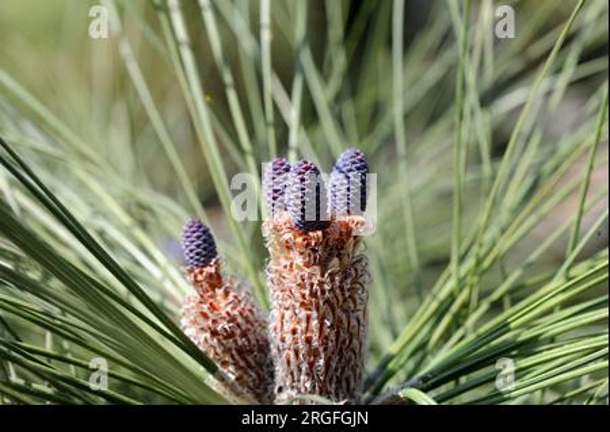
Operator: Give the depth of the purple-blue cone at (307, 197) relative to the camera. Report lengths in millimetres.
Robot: I'd estimate 321 mm.
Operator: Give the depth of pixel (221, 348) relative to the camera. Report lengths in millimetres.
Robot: I'd estimate 355 mm.
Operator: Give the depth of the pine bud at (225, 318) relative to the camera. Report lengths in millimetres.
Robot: I'd estimate 353 mm.
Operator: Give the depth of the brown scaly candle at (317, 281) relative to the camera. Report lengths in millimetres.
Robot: I'd estimate 336 mm.
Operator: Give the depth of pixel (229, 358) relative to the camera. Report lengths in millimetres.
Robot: I'd estimate 357 mm.
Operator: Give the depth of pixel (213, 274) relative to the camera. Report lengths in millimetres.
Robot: I'd estimate 355 mm.
